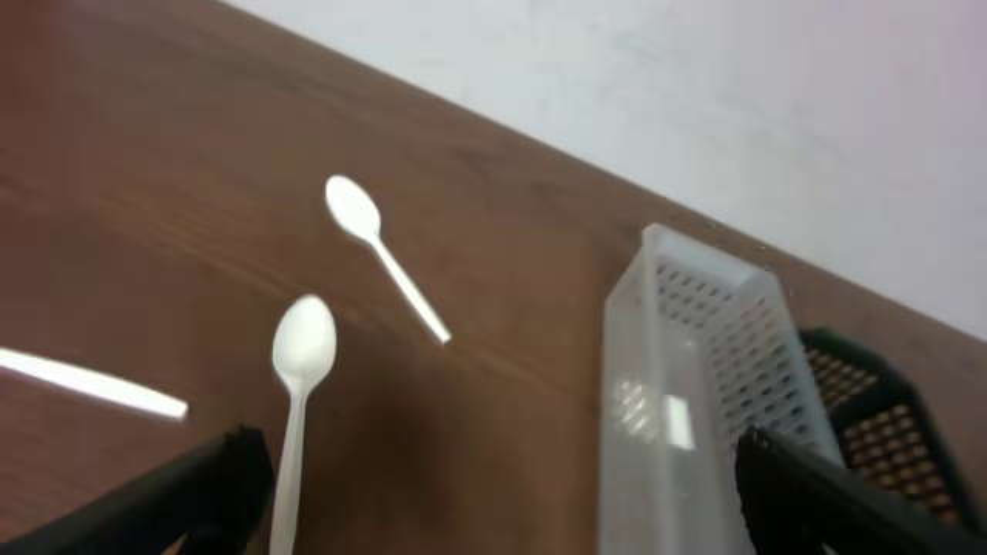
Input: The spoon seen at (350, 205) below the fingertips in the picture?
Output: No.
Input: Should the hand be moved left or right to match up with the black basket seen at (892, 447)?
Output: Pretty sure it's right.
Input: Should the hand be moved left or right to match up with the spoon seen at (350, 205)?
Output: Pretty sure it's left.
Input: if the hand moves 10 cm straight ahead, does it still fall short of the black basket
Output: Yes.
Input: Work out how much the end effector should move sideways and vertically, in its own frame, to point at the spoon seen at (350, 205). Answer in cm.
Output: The in-plane displacement from the gripper axis to the spoon seen at (350, 205) amounts to 12 cm to the left and 5 cm down.
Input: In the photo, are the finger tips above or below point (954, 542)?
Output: The finger tips appear above point (954, 542) in the photo.
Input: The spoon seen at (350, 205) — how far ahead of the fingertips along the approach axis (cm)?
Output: Roughly 32 cm.
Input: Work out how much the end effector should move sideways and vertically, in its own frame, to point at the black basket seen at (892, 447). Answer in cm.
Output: The gripper should go 31 cm to the right and 22 cm down.
